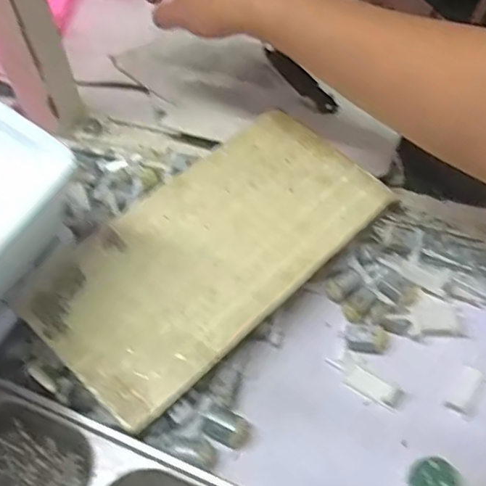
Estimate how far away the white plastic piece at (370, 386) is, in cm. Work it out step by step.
Edges: (346, 372), (399, 402)
True span ≈ 4.4 cm
Span in pixels = √((399 − 346)² + (402 − 372)²) = 61 px
Focal length ≈ 580 px
Distance = focal length × true span ÷ span in pixels = 580 × 4.4 ÷ 61 = 41.8 cm
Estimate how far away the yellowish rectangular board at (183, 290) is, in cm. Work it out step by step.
Edges: (70, 371), (324, 139)
True span ≈ 26.0 cm
Span in pixels = √((324 − 70)² + (371 − 139)²) = 344 px
Distance = focal length × true span ÷ span in pixels = 580 × 26.0 ÷ 344 = 43.8 cm
